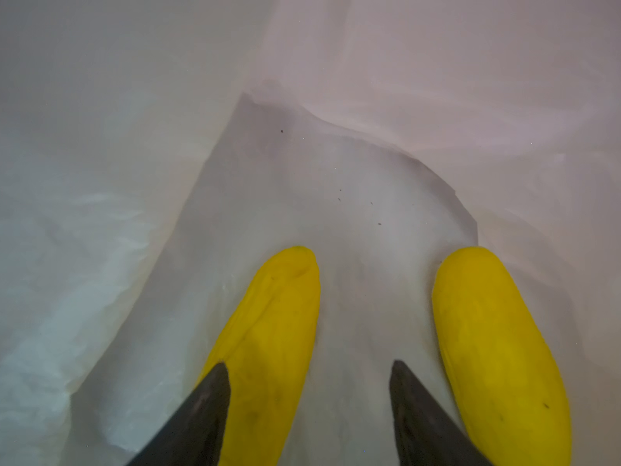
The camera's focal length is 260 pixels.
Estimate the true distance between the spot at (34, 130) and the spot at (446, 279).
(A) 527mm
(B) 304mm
B
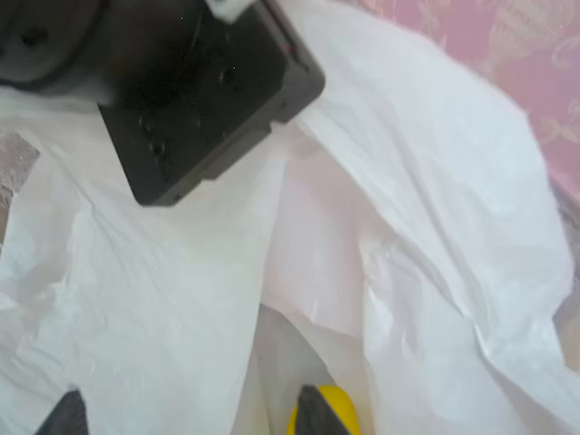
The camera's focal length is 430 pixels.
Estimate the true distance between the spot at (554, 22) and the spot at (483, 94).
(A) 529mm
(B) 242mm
A
